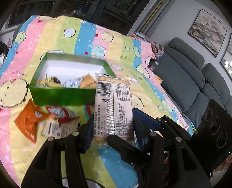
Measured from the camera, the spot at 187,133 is 11 centimeters away.
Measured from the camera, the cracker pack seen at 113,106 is 11 centimeters away.
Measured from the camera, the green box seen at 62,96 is 19 centimeters away.
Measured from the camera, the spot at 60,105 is 21 centimeters away.
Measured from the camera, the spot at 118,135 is 10 centimeters away.
